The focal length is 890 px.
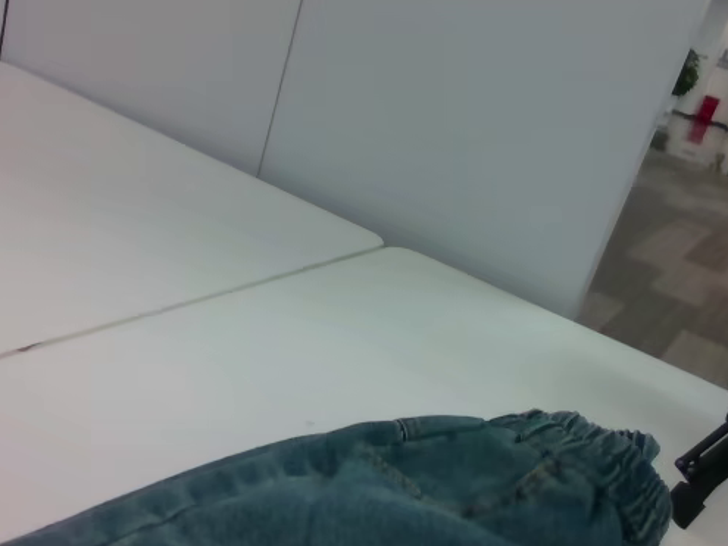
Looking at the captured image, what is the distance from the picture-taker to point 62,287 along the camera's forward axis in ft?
1.969

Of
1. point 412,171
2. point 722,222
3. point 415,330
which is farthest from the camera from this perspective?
point 722,222

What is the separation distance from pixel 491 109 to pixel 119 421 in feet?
1.743

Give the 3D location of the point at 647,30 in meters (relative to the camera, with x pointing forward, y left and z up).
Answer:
(0.800, -0.249, 0.213)

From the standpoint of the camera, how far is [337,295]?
73.0cm

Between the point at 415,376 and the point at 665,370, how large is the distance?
0.277 m

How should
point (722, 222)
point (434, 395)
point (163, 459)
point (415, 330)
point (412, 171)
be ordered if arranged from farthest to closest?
point (722, 222), point (412, 171), point (415, 330), point (434, 395), point (163, 459)

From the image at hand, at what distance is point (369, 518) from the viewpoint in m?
0.428

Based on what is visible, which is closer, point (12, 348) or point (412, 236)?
point (12, 348)

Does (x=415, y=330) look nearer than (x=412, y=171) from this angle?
Yes

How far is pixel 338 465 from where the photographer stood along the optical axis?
1.509 feet

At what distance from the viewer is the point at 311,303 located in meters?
0.697

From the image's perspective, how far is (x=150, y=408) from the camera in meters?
0.492

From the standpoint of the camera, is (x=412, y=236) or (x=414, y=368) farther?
(x=412, y=236)

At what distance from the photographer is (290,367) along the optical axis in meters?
0.587

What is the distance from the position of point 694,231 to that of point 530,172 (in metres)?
3.958

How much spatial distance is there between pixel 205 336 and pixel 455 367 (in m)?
0.189

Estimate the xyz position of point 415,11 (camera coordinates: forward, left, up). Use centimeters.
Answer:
(89.3, -5.1, 25.8)

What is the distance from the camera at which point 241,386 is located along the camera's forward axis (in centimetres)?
54.2

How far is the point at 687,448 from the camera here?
0.647 meters

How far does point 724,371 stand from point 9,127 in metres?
2.471

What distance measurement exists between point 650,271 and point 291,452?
3.434m

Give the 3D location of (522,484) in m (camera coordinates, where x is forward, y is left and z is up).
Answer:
(0.454, -0.081, -0.108)
